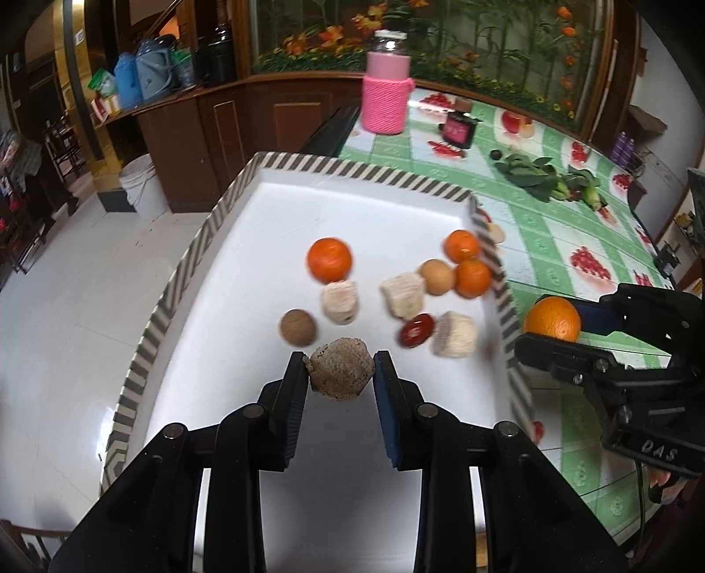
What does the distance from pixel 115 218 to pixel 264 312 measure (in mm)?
2112

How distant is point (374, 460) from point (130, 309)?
1.345 m

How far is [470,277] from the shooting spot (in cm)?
18.4

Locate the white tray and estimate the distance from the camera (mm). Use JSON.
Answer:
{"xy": [352, 174], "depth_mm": 246}

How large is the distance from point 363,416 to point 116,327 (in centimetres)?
133.7

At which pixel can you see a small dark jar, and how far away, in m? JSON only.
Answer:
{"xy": [458, 128], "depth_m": 0.369}

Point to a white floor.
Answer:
(66, 309)

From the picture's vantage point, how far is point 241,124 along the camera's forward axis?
112.2 centimetres

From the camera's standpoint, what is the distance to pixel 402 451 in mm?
66

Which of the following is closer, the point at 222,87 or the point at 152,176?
the point at 222,87

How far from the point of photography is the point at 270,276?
19.5 cm

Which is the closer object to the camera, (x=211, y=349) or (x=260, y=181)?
(x=211, y=349)

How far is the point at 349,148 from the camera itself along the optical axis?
35.3cm

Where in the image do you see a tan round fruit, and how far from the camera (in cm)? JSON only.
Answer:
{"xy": [437, 277], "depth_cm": 18.5}

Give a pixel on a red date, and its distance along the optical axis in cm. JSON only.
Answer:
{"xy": [415, 329], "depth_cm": 16.5}

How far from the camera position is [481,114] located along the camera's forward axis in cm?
44.3

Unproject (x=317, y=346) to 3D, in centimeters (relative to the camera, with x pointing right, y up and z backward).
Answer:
(-1.4, -3.6, -16.8)

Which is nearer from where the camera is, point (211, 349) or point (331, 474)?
point (331, 474)

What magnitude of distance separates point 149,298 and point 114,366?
37.0cm

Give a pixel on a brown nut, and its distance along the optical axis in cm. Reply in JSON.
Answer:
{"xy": [298, 326], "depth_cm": 15.6}

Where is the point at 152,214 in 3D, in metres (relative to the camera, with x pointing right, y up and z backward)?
(-1.214, 0.484, -1.407)

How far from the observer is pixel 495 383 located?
0.512ft

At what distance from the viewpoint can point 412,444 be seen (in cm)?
6.9
